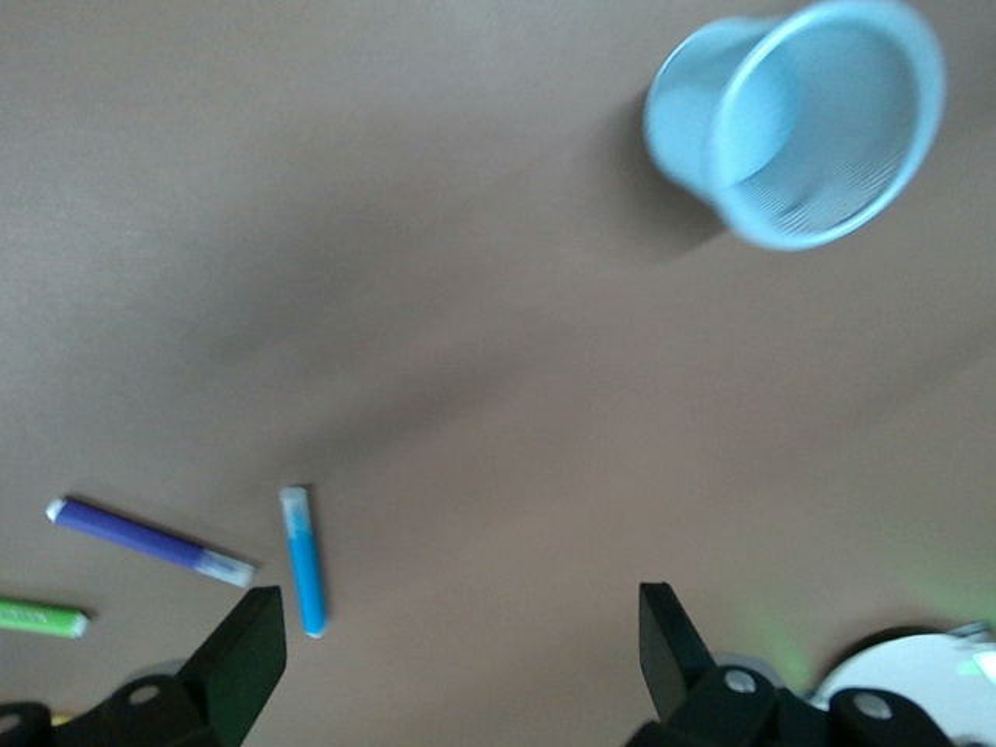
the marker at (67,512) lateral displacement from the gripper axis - 0.27 meters left
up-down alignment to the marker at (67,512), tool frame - 0.05 meters down
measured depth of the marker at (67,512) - 0.38 meters
